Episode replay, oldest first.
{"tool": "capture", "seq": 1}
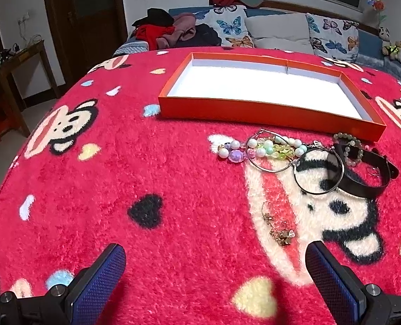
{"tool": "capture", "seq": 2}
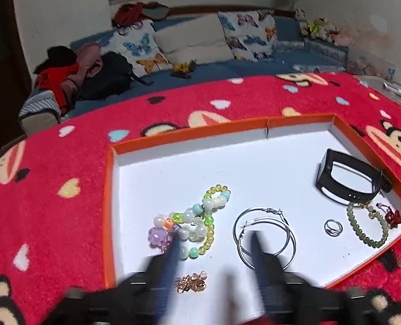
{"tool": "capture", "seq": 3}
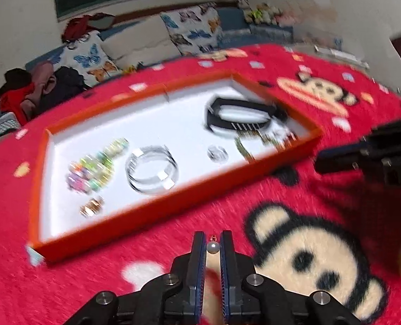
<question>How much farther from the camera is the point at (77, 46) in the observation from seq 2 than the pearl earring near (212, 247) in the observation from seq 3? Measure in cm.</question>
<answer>115.1cm</answer>
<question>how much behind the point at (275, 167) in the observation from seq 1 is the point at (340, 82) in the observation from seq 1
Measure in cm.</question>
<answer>about 13.9cm</answer>
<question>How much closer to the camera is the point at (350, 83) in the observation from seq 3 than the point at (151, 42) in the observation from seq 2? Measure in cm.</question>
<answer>103.1cm</answer>
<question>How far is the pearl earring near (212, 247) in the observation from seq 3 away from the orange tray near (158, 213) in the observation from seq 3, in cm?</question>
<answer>about 6.5cm</answer>
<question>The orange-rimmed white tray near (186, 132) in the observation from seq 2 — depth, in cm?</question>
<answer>about 23.4cm</answer>
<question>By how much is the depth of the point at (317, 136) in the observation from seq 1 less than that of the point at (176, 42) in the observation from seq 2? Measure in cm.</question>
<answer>124.3cm</answer>
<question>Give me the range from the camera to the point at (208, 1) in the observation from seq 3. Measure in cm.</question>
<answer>about 231.4cm</answer>
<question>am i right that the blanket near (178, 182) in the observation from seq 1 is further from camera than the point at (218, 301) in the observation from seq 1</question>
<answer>yes</answer>
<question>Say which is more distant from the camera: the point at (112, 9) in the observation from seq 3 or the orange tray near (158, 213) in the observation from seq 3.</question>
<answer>the point at (112, 9) in the observation from seq 3</answer>
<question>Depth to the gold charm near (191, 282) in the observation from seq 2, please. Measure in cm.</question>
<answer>about 14.2cm</answer>
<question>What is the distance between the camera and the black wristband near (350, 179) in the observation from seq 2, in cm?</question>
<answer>about 21.0cm</answer>
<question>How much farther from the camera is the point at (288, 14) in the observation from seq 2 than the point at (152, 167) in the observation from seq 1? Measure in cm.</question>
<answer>171.8cm</answer>
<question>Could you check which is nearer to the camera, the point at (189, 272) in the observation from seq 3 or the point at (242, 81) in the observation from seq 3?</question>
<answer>the point at (189, 272) in the observation from seq 3</answer>
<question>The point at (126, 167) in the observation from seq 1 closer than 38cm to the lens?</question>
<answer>yes</answer>
